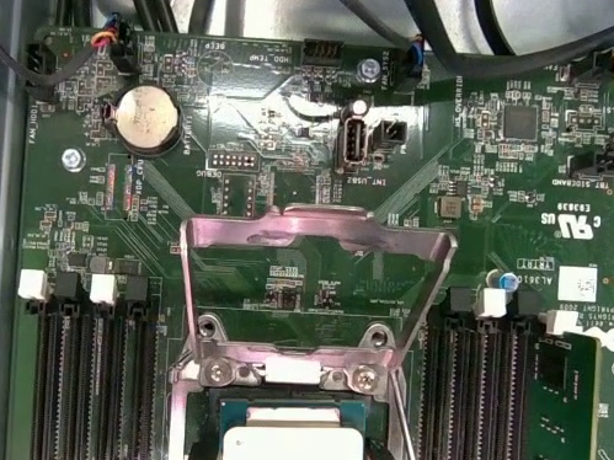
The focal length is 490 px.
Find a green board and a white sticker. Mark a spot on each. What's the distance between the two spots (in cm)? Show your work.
Green board: at (489, 145), depth ≈ 16.2 cm
White sticker: at (576, 278), depth ≈ 16.2 cm
Gap in the image plane ≈ 5.3 cm
Depth gap = 16.2 - 16.2 = 0.0 cm
Straight-line distance = √(gap in the image plane² + depth gap²) = √(5.3² + 0.0²) = 5.3 cm
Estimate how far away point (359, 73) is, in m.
0.160
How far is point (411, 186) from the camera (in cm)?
16.1
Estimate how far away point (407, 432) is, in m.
0.157
